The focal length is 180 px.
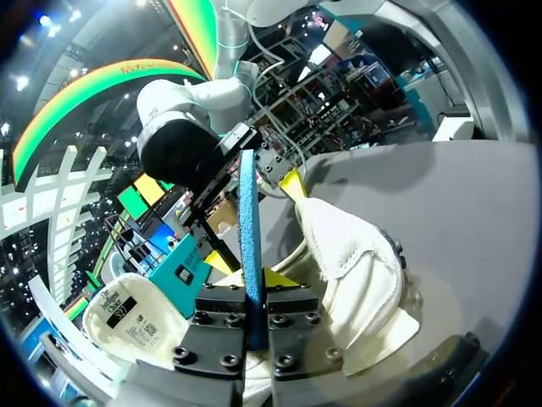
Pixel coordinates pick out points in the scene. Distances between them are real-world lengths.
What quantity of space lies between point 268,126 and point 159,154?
2.243 m

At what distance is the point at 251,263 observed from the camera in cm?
8.0

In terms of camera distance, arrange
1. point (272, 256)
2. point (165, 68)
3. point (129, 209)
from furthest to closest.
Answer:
point (129, 209), point (165, 68), point (272, 256)

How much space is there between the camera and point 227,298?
0.243 ft

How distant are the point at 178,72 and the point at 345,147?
4.553 m

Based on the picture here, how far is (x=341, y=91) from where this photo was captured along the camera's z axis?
201.7cm

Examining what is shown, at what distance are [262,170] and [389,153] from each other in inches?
11.88

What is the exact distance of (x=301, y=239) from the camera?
1.047ft

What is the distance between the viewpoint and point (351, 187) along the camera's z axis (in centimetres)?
32.4

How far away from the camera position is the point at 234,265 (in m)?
0.165

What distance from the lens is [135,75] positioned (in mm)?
2534

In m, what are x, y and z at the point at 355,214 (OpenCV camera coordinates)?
(0.139, 0.017, 0.252)

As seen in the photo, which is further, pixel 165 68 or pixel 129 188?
pixel 129 188

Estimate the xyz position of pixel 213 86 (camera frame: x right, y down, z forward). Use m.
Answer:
(-0.100, -0.228, 0.290)

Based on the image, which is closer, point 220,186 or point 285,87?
point 220,186

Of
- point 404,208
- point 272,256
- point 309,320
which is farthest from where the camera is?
point 272,256

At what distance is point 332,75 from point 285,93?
2.494ft

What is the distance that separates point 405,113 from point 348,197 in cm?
321.6

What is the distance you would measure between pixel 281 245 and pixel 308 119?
2249 mm

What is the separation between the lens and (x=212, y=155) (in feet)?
0.592

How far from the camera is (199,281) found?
47.1cm

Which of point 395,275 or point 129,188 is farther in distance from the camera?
point 129,188

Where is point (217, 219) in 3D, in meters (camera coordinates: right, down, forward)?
(-0.860, 0.294, 3.166)
